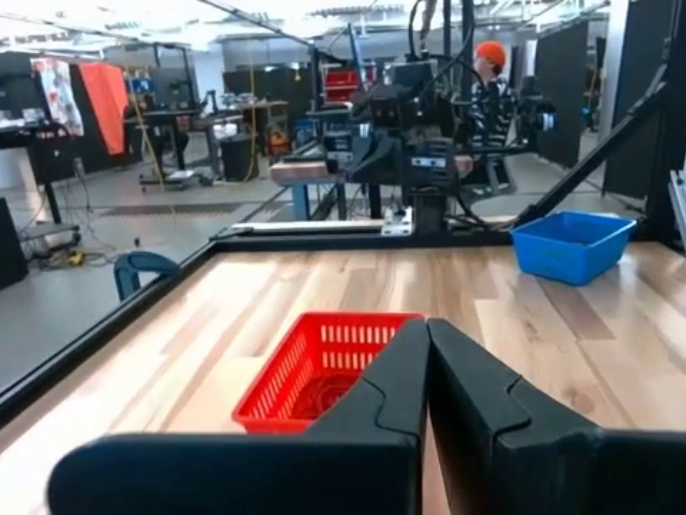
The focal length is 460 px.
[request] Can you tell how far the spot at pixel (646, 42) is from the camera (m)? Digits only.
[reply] 3.23
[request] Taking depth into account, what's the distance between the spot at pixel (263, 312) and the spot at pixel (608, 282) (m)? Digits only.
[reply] 0.44
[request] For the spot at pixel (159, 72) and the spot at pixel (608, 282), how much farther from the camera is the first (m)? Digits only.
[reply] 4.36
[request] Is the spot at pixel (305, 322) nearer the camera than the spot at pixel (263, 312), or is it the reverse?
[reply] spot at pixel (305, 322)
